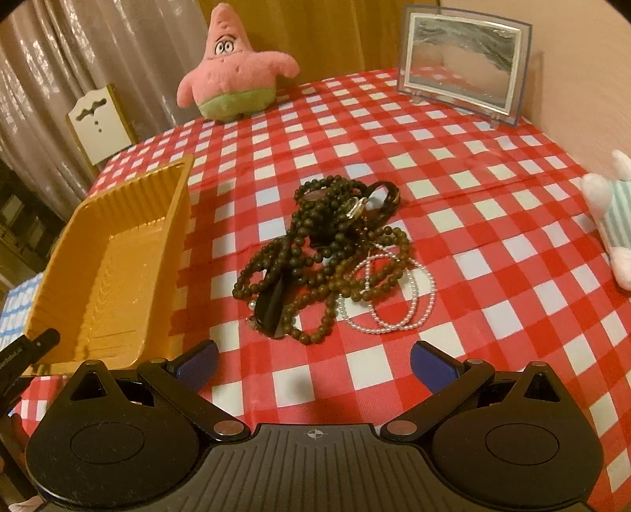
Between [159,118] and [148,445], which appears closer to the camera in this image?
[148,445]

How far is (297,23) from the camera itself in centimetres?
44.2

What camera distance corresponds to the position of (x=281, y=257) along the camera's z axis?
23.4cm

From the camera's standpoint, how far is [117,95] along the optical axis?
40.36 inches

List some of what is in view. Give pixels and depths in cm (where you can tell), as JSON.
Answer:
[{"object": "white bunny plush", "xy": [615, 229]}, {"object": "white pearl strand", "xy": [394, 315]}, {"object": "tray", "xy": [107, 268], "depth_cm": 32.5}, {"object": "pink star plush", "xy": [233, 75], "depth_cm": 41.3}]

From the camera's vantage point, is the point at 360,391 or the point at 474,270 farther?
the point at 474,270

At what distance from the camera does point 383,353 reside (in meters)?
0.198

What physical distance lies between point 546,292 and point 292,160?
330mm

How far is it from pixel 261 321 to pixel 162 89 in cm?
150.6

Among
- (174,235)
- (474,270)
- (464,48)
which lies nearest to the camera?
(474,270)

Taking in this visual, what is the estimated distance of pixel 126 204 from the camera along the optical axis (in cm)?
33.6

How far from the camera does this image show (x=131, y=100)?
110.9 cm

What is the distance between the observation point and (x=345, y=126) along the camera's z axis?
0.403 metres

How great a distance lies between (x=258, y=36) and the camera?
1.483ft

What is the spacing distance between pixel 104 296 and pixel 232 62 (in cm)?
42.8

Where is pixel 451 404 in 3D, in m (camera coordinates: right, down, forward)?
(0.034, 0.033, 0.064)

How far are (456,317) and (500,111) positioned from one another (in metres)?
0.339

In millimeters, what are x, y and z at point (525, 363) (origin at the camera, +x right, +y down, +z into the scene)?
(151, 66, 164)
